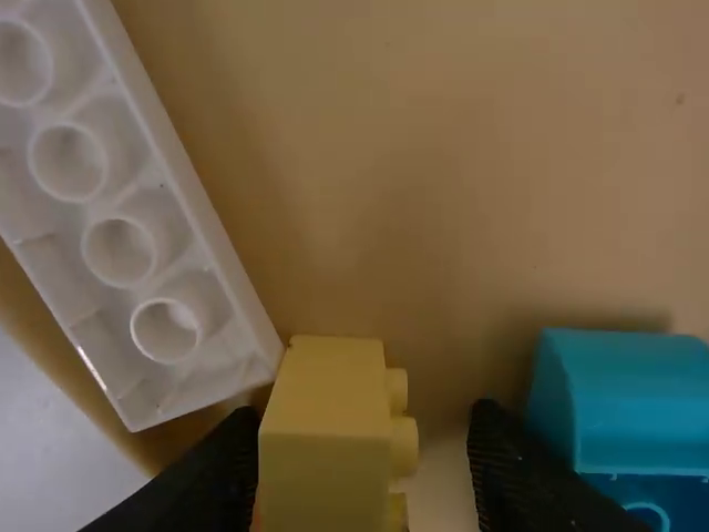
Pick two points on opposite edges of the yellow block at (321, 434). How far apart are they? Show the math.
Physical size ≈ 2.5 cm
Opposite edges: (260, 432), (417, 438)
Size in pixels = sqrt((417 - 260)^2 + (438 - 432)^2) = 157 px
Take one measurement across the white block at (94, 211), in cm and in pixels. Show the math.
Physical size ≈ 3.3 cm
Opposite edges: (13, 252), (189, 164)
Size in pixels = sqrt((189 - 13)^2 + (252 - 164)^2) = 197 px
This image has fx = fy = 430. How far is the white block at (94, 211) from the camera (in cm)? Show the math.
Depth = focal length * physical size / size in pixels = 430 * 3.3 / 197 = 7.2 cm
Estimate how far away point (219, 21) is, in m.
0.08
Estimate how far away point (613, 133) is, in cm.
8.1
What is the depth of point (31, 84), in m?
0.07
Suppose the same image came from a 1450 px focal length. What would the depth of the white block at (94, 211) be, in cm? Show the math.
Depth = focal length * physical size / size in pixels = 1450 * 3.3 / 197 = 24.3 cm
